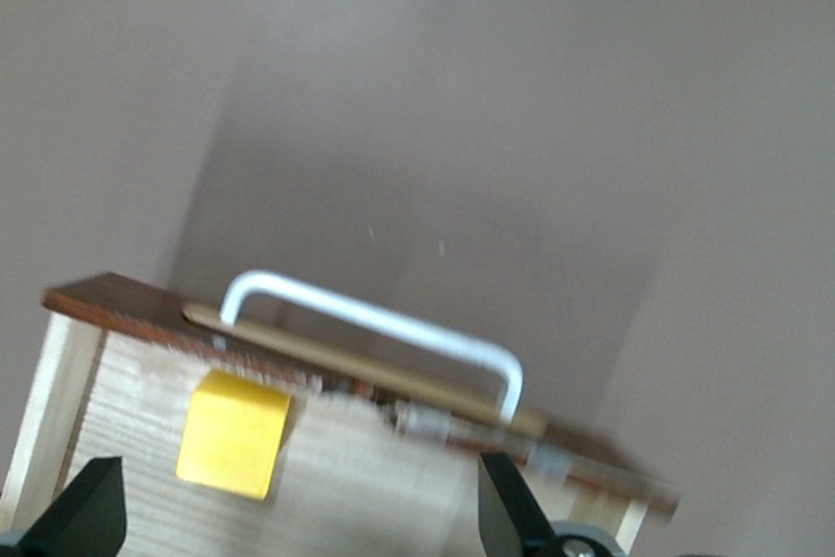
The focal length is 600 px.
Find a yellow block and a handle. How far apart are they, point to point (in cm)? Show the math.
Yellow block: pixel (232, 437), depth ≈ 31.0 cm
Handle: pixel (428, 336), depth ≈ 32.3 cm
Gap across the image ≈ 11.5 cm
Depth gap = 32.3 - 31.0 = 1.3 cm
Straight-line distance = √(gap across the image² + depth gap²) = √(11.5² + 1.3²) = 11.6 cm
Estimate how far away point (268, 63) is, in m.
0.447
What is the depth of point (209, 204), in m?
0.463
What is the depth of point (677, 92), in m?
0.442
